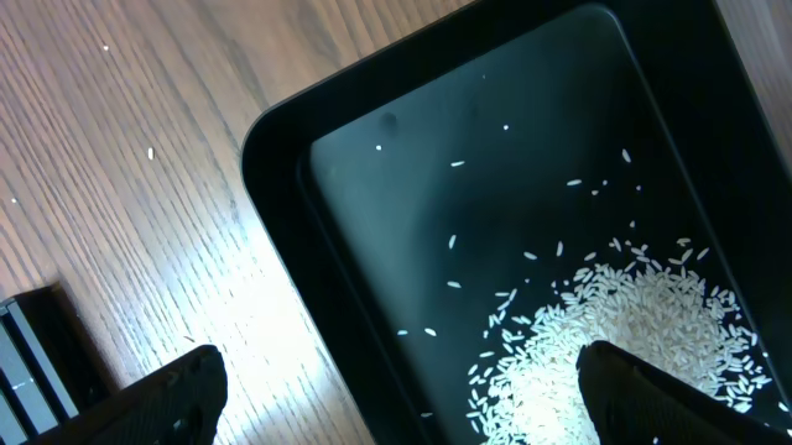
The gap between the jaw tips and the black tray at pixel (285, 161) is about 12.5 cm.
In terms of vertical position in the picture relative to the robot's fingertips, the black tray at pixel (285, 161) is further up.
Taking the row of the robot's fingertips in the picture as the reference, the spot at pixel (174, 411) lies below it.
